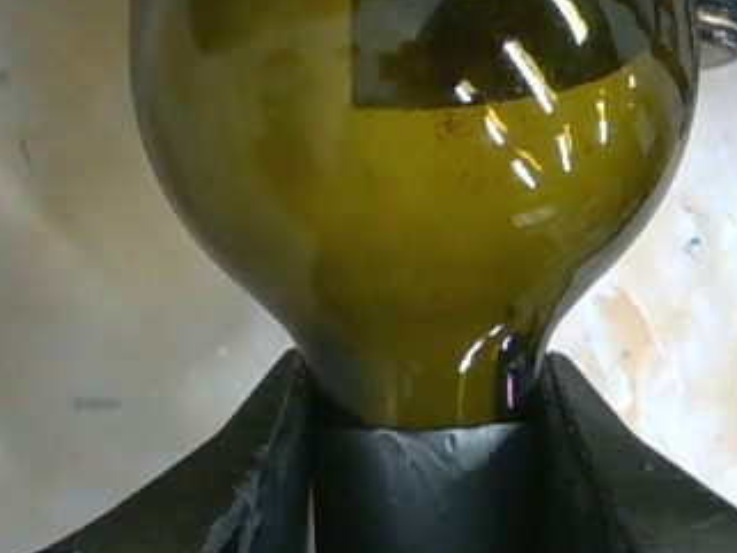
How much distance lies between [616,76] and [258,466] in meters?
0.056

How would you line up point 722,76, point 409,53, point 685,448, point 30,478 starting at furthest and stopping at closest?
point 722,76, point 685,448, point 30,478, point 409,53

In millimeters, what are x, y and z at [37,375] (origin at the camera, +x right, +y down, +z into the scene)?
(-53, 16, 165)

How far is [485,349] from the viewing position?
11.4cm

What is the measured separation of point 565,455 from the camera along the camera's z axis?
0.110m

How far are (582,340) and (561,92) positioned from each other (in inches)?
5.15

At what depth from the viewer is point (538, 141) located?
10.4cm

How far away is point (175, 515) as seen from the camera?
8.8cm

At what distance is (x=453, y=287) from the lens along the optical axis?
108mm

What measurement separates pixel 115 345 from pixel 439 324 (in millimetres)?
80

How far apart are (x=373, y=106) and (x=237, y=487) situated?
0.040 m

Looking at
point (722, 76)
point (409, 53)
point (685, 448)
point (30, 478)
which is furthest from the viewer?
point (722, 76)

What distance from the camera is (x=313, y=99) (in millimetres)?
103

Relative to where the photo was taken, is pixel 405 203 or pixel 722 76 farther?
pixel 722 76

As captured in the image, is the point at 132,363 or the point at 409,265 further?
the point at 132,363

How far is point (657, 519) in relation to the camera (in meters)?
0.085

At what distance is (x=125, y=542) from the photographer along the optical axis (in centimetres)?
8.1

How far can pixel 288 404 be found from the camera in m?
0.120

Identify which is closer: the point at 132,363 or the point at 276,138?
the point at 276,138

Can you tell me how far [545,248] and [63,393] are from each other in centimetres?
9.3

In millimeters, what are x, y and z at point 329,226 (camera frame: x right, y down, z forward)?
(-4, -5, 106)

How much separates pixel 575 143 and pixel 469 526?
4.4cm

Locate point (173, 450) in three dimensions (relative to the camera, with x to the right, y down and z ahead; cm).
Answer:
(-3.3, 3.0, 17.5)
